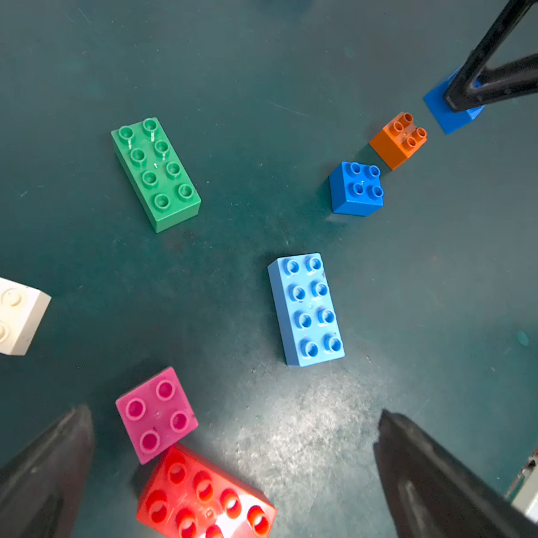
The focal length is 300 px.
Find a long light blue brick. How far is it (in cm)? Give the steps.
Pixel: (307, 308)
Edges: (277, 315), (332, 303)
Size in the image = sqrt((332 - 277)^2 + (315 - 303)^2) = 56 px
Physical size: about 3.5 cm
Depth = focal length * physical size / size in the image = 300 * 3.5 / 56 = 18.8 cm
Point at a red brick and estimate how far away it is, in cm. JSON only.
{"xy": [205, 500], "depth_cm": 14.1}
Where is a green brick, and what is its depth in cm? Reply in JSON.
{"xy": [155, 173], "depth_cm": 18.2}
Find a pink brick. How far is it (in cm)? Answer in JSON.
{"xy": [155, 415], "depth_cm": 14.9}
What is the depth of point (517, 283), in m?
0.26
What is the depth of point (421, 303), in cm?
22.7
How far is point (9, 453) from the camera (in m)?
0.15
